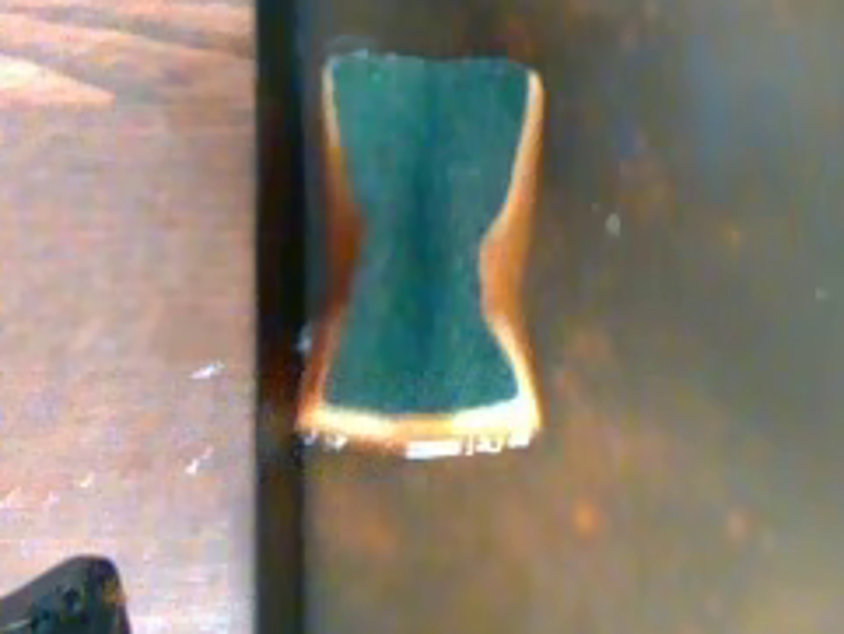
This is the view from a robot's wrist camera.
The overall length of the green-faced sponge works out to 3.6 in.
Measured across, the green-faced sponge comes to 1.8 in.
